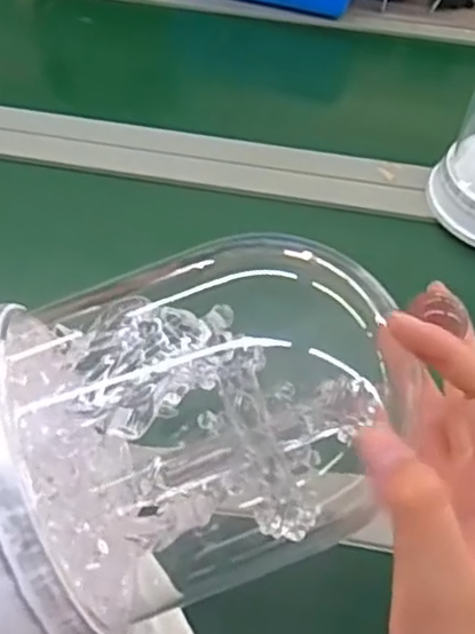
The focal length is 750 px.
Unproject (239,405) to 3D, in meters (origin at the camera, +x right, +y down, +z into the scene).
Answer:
(0.001, 0.031, 0.269)

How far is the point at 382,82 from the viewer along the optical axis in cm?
100.9

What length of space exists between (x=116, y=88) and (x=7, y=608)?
95.6 centimetres

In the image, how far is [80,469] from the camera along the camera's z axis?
280mm

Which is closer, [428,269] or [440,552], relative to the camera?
[440,552]

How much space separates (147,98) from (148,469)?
35.63 inches

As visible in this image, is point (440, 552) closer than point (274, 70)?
Yes

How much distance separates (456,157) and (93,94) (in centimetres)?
60.0

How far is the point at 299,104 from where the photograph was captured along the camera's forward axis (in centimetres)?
105.3

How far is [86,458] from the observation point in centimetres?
28.1

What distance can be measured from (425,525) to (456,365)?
0.06 m

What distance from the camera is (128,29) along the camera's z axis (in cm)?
102.3

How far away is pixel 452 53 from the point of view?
0.96 m

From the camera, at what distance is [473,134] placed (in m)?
0.69

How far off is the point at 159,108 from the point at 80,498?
90.3 cm

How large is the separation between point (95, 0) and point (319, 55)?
0.32m

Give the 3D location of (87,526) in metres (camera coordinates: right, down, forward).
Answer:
(-0.055, 0.077, 0.279)

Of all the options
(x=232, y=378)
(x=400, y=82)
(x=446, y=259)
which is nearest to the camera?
(x=232, y=378)

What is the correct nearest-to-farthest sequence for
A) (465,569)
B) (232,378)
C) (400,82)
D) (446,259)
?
1. (465,569)
2. (232,378)
3. (446,259)
4. (400,82)

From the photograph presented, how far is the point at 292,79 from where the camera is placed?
103.5cm

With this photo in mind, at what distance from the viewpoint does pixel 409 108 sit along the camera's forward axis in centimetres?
101.3

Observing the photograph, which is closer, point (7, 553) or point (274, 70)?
point (7, 553)

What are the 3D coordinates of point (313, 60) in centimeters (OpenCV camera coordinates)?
(10.3, -35.2, 101.5)
